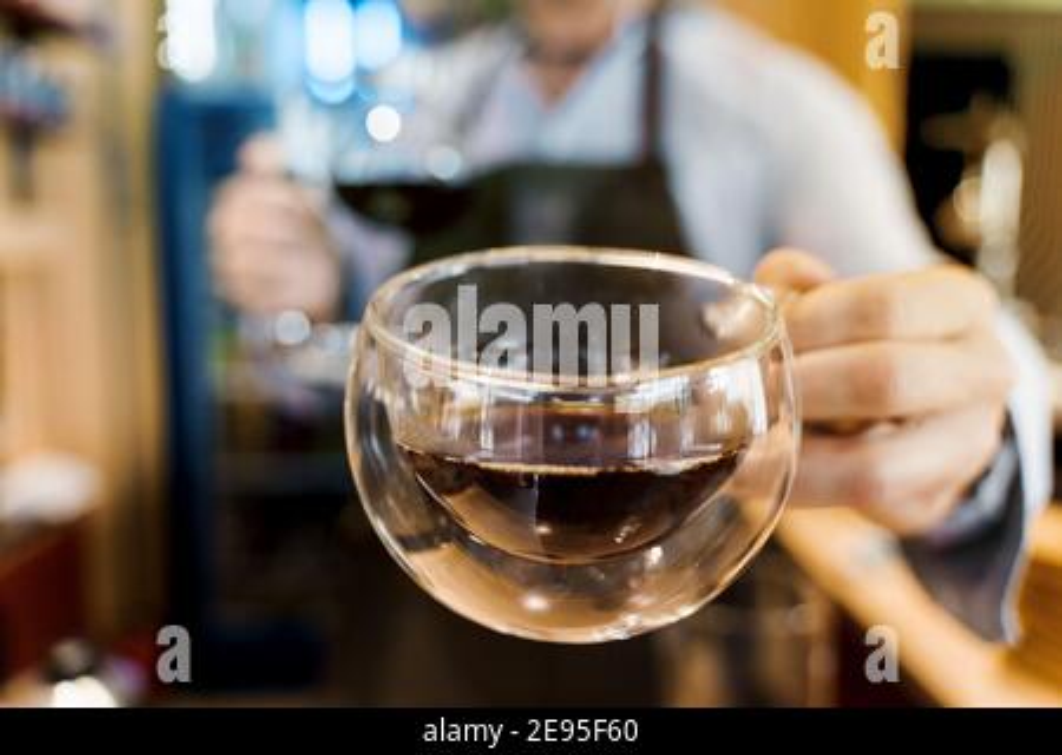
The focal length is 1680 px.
Determine the physical width of the glass cup @ [572, 437]. Around 9.1 cm.
